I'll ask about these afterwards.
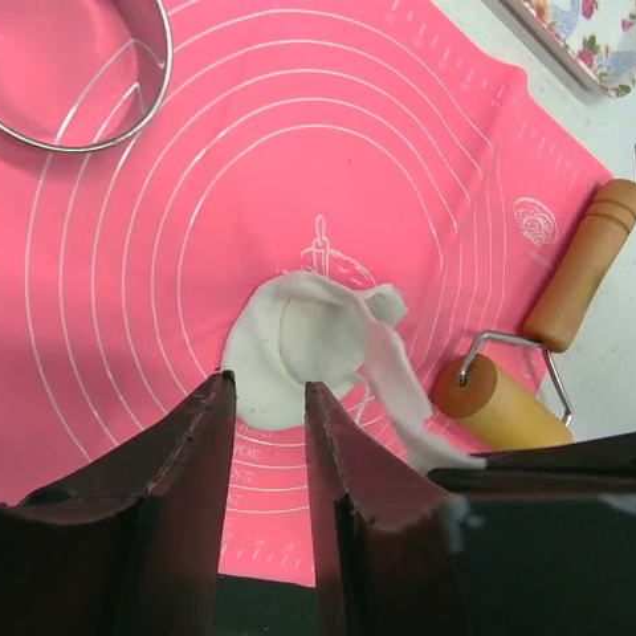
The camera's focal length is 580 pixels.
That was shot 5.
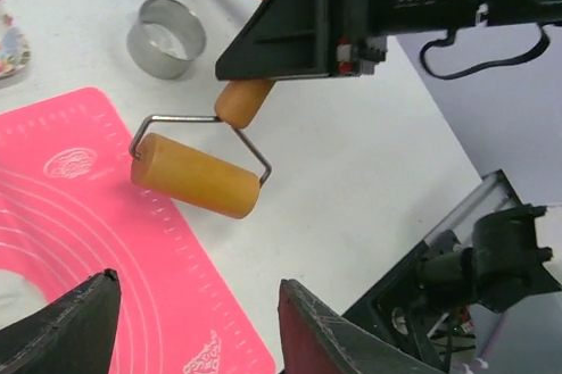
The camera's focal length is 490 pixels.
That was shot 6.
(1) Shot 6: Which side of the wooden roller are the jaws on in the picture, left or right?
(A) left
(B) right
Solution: B
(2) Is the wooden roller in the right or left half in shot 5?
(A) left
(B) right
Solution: B
